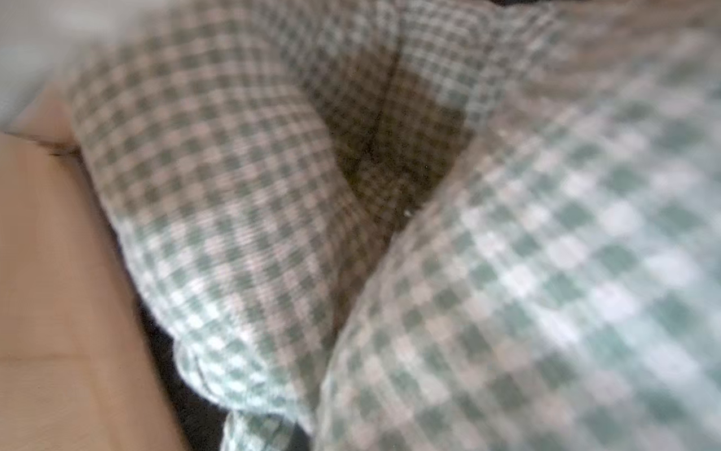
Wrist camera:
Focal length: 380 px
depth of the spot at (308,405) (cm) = 9
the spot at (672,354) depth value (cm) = 5
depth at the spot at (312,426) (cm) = 9
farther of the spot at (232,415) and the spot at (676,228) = spot at (232,415)
